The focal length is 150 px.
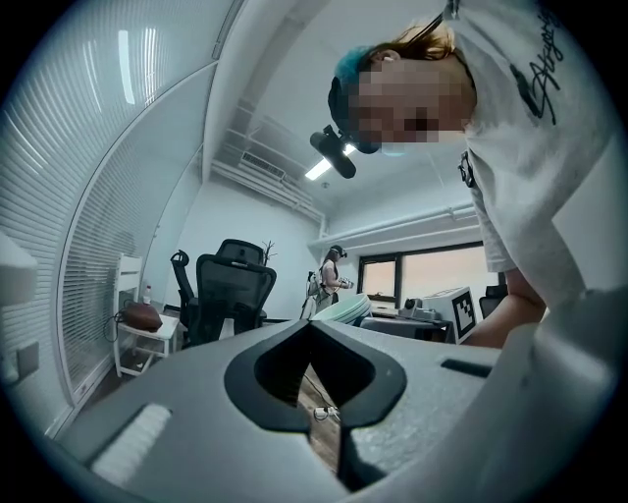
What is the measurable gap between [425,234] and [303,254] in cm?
275.1

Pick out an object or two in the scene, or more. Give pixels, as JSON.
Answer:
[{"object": "distant person", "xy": [333, 270]}, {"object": "small white side table", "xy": [142, 335]}]

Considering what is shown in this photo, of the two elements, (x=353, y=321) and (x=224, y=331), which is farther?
(x=224, y=331)

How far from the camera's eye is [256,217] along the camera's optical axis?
10.254 feet

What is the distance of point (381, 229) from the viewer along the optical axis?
238.2cm

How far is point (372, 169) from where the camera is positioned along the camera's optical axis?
2760 mm

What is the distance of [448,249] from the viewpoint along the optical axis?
203.2cm

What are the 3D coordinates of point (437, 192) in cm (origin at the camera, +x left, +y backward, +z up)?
(-217.4, -205.4, 101.0)

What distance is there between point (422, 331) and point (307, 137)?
3.072 meters

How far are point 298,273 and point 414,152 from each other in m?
3.584

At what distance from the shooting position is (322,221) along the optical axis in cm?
388.9

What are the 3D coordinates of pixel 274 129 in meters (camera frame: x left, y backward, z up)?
(0.689, -2.179, 2.155)

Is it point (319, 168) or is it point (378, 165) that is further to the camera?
point (378, 165)

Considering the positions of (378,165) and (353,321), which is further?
(378,165)

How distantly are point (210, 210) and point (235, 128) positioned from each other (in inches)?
64.58

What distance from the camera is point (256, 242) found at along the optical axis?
3.047m

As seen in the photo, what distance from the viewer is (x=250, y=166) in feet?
8.350

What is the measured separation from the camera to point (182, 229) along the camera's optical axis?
2.049 m
